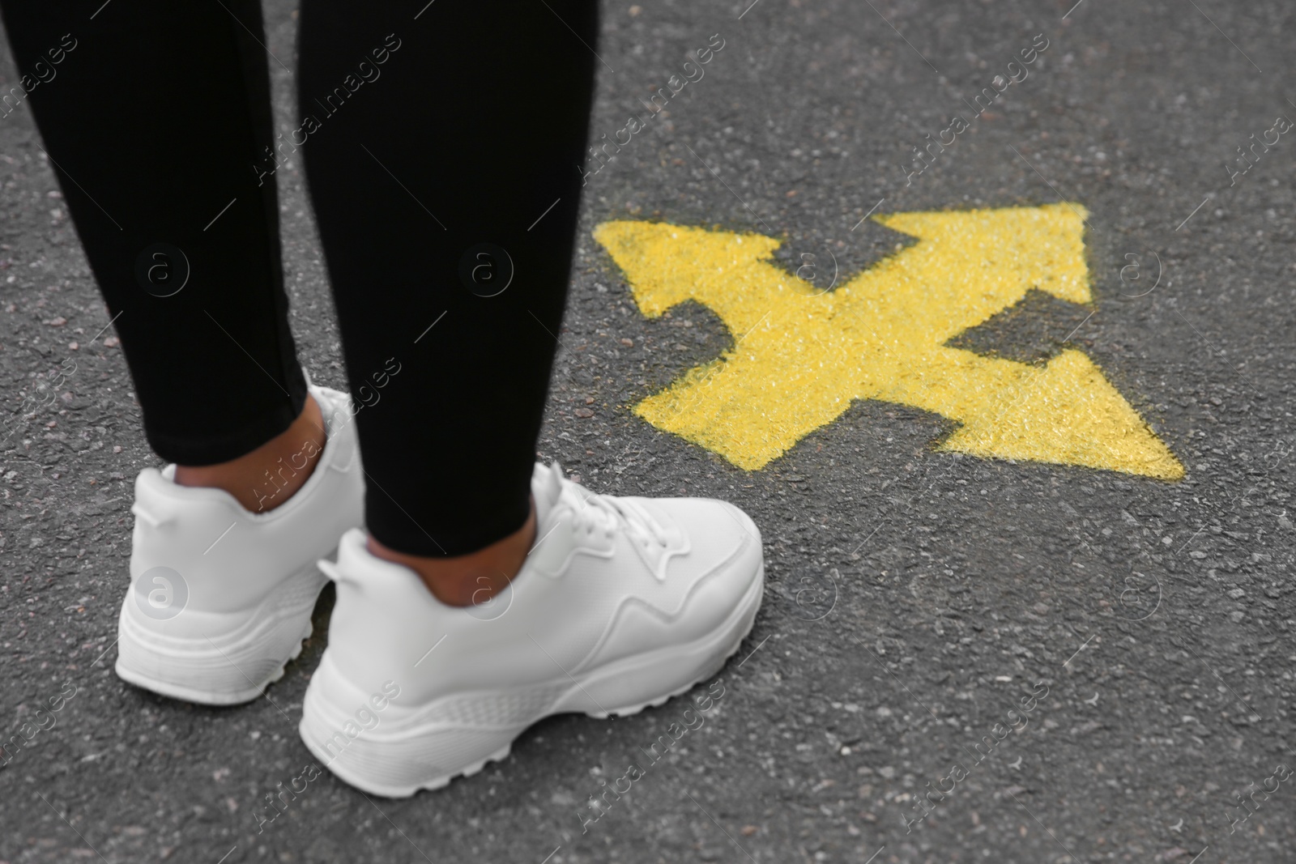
Find which of the spot at pixel (309,290) and the textured rubber outsole located at (470,738) lies farther from the camera. Format: JSON
=> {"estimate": "spot at pixel (309,290)"}
What's the distance between the white sneaker located at (530,636) and the textured rubber outsole located at (470,738) (centimetres)? Format: JSON
=> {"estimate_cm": 5.9}
Give me the depth of the spot at pixel (1132,335). (Unit: centimetres) Format: JSON
=> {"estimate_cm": 118.4}
What's the depth of the white sneaker located at (530,636) in this frame (centimetres)? Format: JSON
=> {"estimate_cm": 81.0}
Please compute the straight-line distance between the spot at pixel (309,290) and the spot at pixel (464,196). (Unit: centimetres) Format: JSON
=> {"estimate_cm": 56.8}
what depth is the spot at pixel (222,192) at
(Unit: centimetres) Format: JSON
=> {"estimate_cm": 76.1}
How far is the spot at pixel (464,196) from me, looking through this camera (centimetres)? Format: JSON
=> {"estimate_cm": 67.8}
Can you measure the spot at pixel (222,192) to the spot at pixel (1132,335) (centimetres)? Format: JSON
=> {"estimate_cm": 68.1}
